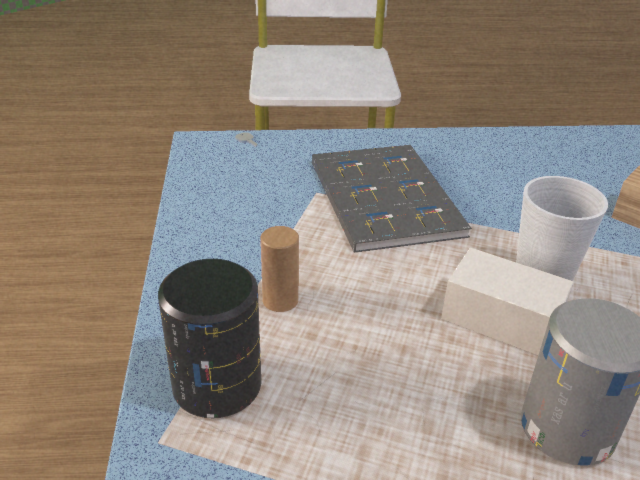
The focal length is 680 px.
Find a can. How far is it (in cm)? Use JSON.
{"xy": [584, 382], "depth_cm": 46.6}
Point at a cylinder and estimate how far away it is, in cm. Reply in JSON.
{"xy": [280, 268], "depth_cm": 61.6}
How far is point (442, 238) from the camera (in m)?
0.748
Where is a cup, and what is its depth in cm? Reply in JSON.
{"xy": [554, 233], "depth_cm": 61.0}
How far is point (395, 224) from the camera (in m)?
0.749
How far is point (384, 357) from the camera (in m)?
0.604
